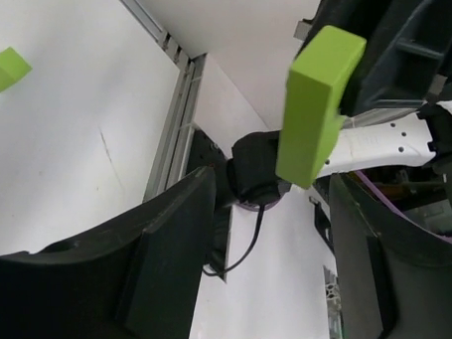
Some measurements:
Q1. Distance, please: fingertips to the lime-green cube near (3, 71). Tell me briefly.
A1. The straight-line distance between the gripper tips and the lime-green cube near (3, 71) is 30.2 centimeters.

